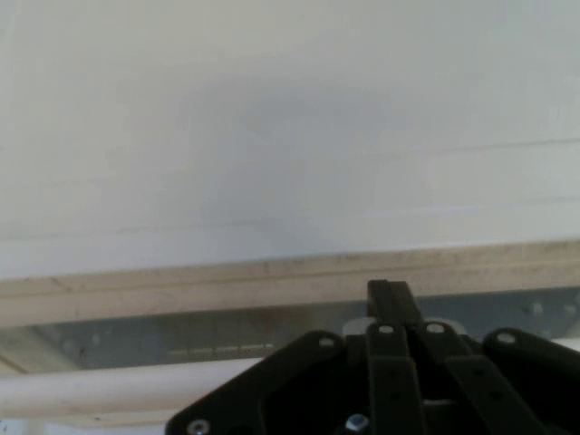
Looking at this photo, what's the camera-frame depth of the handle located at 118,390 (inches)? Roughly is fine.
10 in
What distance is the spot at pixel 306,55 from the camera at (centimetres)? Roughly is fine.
35 cm
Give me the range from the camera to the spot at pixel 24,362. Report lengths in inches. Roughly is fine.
14 in
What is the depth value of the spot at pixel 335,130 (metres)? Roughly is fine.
0.32 m
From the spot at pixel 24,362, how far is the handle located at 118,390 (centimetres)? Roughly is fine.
14 cm
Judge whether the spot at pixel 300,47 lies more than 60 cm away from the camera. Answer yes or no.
no
